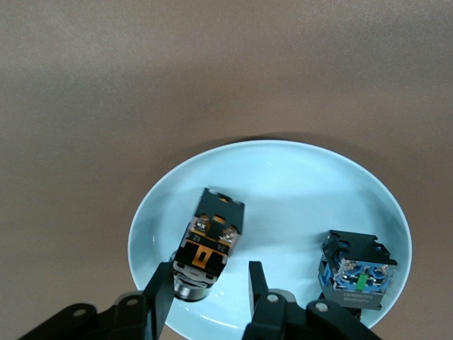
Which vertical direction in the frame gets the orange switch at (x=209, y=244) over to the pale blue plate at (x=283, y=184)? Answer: up
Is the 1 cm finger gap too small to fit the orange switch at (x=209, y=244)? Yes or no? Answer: Yes
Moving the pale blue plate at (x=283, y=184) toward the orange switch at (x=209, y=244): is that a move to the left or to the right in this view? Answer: left
